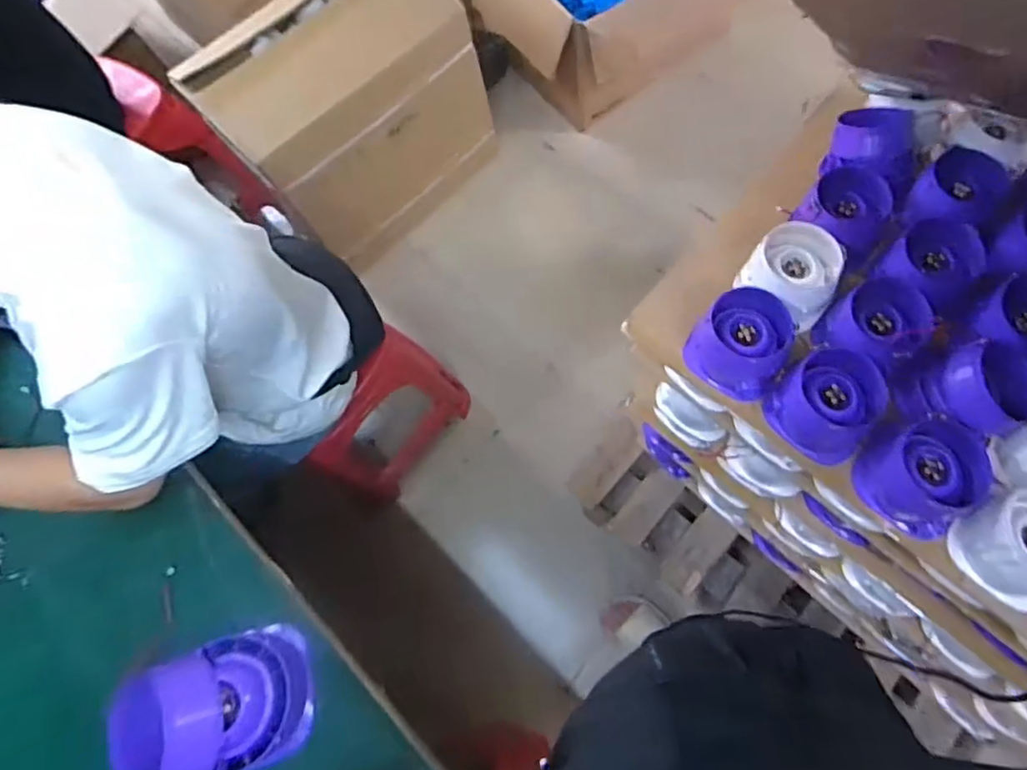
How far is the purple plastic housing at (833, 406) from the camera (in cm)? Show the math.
Edges: (863, 355), (796, 451)
Physical size ≈ 16.0 cm
Apparent size = √((863 - 796)² + (451 - 355)²) = 117 px
Focal length ≈ 630 px
Depth = focal length × physical size / apparent size = 630 × 16.0 / 117 = 86.2 cm
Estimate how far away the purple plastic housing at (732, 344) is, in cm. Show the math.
Edges: (773, 295), (712, 387)
Physical size ≈ 15.8 cm
Apparent size = √((773 - 712)² + (387 - 295)²) = 110 px
Depth = focal length × physical size / apparent size = 630 × 15.8 / 110 = 90.5 cm
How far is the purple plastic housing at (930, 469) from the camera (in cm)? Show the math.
Edges: (879, 431), (976, 507)
Physical size ≈ 16.4 cm
Apparent size = √((976 - 879)² + (507 - 431)²) = 123 px
Depth = focal length × physical size / apparent size = 630 × 16.4 / 123 = 84.0 cm
